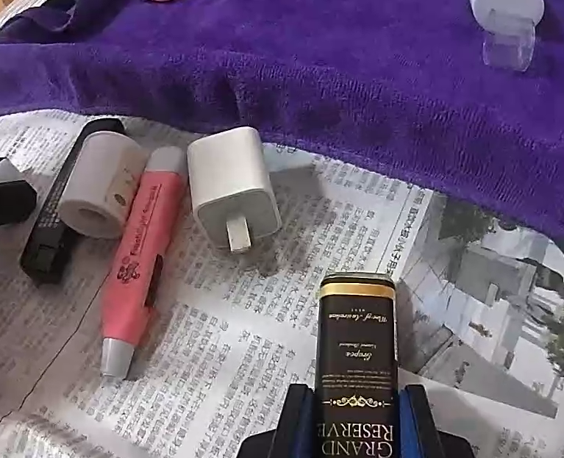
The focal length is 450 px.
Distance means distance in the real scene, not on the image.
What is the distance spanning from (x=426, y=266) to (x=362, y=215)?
0.03m

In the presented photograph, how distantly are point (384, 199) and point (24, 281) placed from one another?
148mm

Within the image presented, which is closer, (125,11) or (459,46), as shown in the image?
(459,46)

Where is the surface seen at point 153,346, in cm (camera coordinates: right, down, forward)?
(-4.3, 3.7, 14.1)

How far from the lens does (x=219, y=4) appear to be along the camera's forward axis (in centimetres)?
24.7

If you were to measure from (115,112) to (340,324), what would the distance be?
0.16 m

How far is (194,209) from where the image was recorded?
13.8 cm

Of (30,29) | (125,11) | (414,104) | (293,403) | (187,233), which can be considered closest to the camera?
(293,403)

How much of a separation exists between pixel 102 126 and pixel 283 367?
0.14 metres

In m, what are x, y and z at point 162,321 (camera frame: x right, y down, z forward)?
(-0.041, 0.030, 0.146)

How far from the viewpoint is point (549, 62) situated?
0.590 ft

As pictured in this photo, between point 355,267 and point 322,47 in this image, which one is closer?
point 355,267

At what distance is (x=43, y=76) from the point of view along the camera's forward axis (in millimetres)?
213

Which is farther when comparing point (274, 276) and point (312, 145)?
point (312, 145)

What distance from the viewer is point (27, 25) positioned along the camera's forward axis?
0.785 ft

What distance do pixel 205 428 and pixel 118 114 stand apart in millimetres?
155

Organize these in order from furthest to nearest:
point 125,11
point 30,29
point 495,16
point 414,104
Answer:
point 125,11
point 30,29
point 495,16
point 414,104

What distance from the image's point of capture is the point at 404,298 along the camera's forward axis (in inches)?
5.37

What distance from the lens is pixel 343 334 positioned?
123mm

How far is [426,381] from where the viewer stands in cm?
12.0

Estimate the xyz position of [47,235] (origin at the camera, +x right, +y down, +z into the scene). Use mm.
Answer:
(-94, 0, 164)

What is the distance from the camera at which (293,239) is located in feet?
0.51

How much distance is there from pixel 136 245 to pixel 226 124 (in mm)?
62
